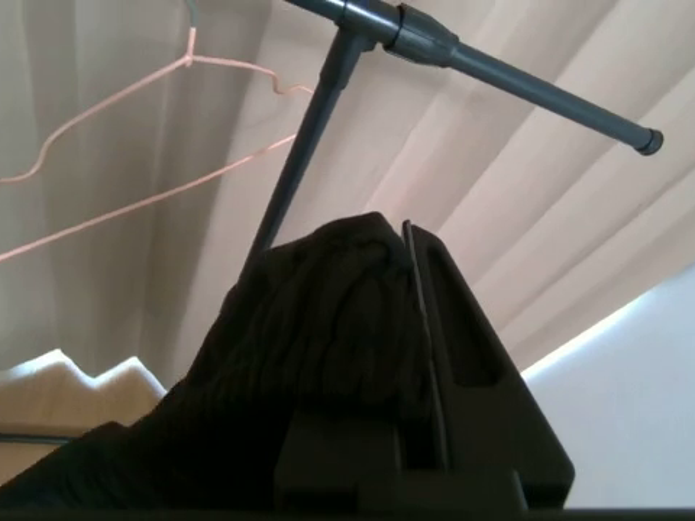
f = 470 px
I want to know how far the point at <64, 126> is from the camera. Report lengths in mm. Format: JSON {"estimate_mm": 651}
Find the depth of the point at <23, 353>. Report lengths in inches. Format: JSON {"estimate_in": 46.1}
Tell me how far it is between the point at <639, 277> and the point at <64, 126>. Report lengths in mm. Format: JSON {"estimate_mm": 1191}
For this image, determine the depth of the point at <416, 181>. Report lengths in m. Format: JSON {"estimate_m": 0.799}
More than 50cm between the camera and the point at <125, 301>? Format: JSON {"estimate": true}
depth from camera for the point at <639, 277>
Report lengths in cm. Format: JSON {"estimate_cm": 108.1}
